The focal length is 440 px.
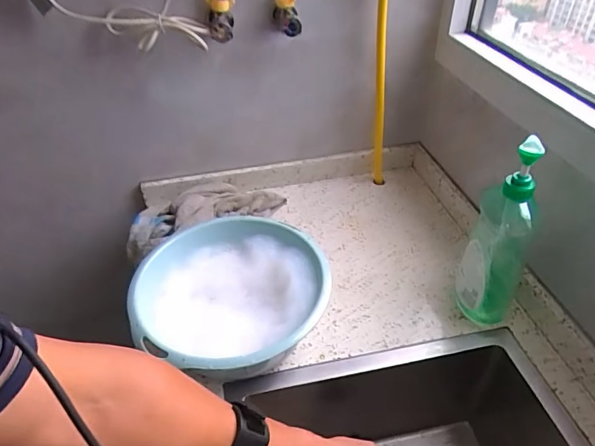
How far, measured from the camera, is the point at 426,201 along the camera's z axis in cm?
92.4

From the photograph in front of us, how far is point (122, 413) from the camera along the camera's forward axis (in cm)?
31.1

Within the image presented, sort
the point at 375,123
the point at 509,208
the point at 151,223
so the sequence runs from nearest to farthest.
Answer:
the point at 509,208
the point at 151,223
the point at 375,123

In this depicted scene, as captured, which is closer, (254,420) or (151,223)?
(254,420)

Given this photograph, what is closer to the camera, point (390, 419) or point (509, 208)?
point (509, 208)

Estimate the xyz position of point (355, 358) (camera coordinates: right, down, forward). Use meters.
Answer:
(0.082, 0.193, 0.625)

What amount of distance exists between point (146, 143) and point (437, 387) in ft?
2.162

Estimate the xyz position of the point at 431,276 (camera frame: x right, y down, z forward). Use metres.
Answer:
(0.227, 0.090, 0.743)

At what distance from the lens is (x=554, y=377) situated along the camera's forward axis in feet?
1.958

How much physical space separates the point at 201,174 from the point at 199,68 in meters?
0.227

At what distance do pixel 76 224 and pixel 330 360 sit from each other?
0.625m

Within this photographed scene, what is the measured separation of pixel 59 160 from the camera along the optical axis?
848 mm

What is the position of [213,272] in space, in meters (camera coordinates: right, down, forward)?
(-0.128, 0.076, 0.665)

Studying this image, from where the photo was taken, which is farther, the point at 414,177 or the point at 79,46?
the point at 414,177

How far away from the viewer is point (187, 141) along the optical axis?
0.862 m

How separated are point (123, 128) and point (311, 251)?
1.401 feet

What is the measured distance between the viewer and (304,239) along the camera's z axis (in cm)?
65.7

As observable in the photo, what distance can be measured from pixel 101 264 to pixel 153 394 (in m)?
0.709

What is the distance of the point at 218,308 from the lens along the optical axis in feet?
2.032

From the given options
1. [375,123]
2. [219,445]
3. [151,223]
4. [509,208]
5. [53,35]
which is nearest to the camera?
[219,445]

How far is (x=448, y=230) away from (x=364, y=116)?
0.982 ft

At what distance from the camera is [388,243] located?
0.812m

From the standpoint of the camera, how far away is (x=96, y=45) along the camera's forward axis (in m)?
0.660
